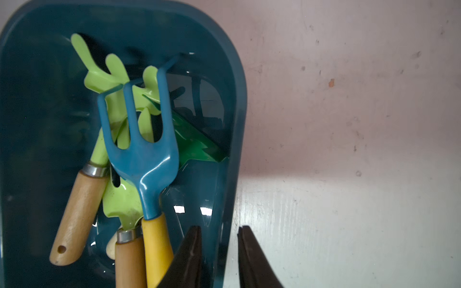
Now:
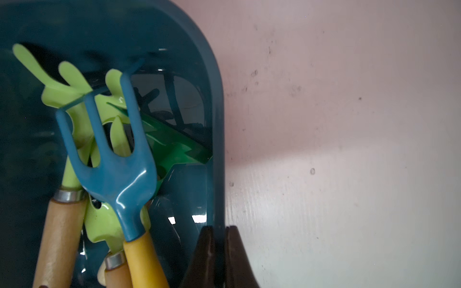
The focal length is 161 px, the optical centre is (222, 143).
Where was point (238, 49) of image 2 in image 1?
[404, 27]
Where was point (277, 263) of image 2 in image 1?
[391, 275]
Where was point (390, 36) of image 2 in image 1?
out of view
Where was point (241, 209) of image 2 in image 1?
[363, 204]
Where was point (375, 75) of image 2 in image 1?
out of view
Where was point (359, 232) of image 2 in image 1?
out of view
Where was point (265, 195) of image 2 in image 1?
[396, 194]
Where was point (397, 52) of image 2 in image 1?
out of view
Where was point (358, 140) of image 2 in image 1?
out of view
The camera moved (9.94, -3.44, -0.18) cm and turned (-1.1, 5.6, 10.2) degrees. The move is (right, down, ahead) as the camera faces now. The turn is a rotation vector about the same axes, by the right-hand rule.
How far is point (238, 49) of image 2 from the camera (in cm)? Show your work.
In image 1: (404, 27)
Lens distortion: small, but non-square pixels can throw off triangulation
Depth by eye ≈ 13.9 cm
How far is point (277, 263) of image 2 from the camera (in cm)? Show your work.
In image 1: (391, 275)
Lens distortion: small, but non-square pixels can throw off triangulation
Depth by eye ≈ 16.5 cm
